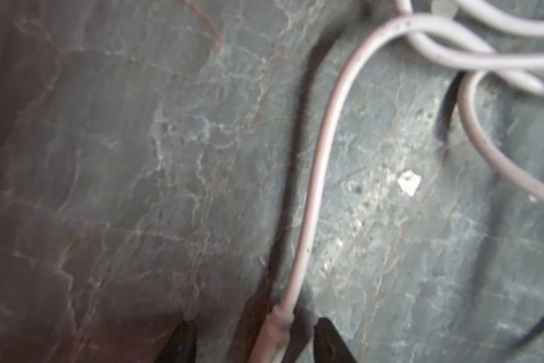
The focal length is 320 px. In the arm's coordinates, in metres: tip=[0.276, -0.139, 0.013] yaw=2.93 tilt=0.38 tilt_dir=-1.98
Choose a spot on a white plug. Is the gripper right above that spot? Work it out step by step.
White plug: pixel (265, 359)
Where the gripper would land: (254, 332)
Offset right in the image ≈ 0.003 m
Offset up in the image ≈ -0.006 m
Image right, in the arm's axes = (cos(yaw), sin(yaw)) = (cos(2.93), sin(2.93)) = (-0.978, 0.210)
Image up, in the arm's axes = (-sin(yaw), cos(yaw)) = (-0.210, -0.978)
Move = offset right × image right + offset up × image up = 0.003 × (-0.978, 0.210) + (-0.006) × (-0.210, -0.978) = (-0.002, 0.006) m
Target = tip + move = (0.276, -0.139) + (-0.002, 0.006) = (0.274, -0.133) m
Length of the move = √((-0.002)² + 0.006²) = 0.006 m
Lined up (within 0.02 m)? 0.006 < 0.02, so yes
